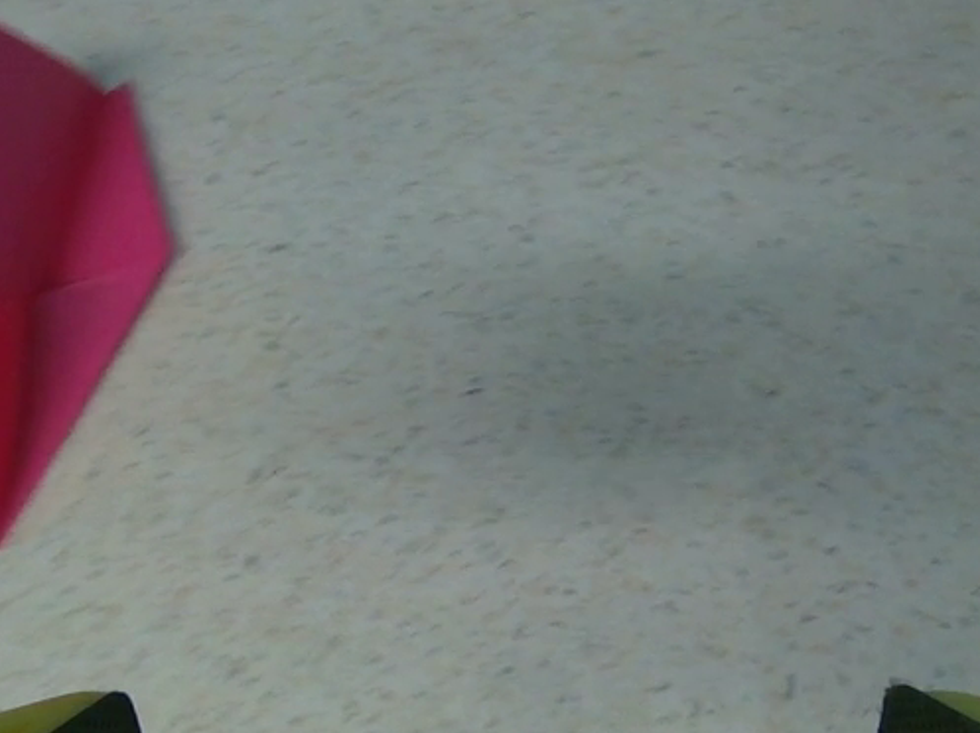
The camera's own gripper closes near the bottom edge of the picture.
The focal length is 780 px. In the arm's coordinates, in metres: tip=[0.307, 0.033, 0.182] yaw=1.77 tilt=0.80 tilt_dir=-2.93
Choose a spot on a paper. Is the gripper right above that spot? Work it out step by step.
Paper: at (34, 241)
Spot straight below the gripper: (518, 723)
Offset right in the picture ~ -0.185 m
Offset up in the picture ~ 0.176 m
Picture right, in the arm's axes = (cos(yaw), sin(yaw)) = (cos(1.77), sin(1.77)) = (-0.198, 0.980)
Picture up, in the arm's axes = (-sin(yaw), cos(yaw)) = (-0.980, -0.198)
Move = offset right * picture right + offset up * picture up = -0.185 * (-0.198, 0.980) + 0.176 * (-0.980, -0.198) = (-0.136, -0.216) m
Goal = tip + move = (0.307, 0.033) + (-0.136, -0.216) = (0.171, -0.183) m
Length of the move = sqrt((-0.136)**2 + (-0.216)**2) = 0.255 m
Lined up (within 0.02 m)? 0.255 >= 0.02, so no
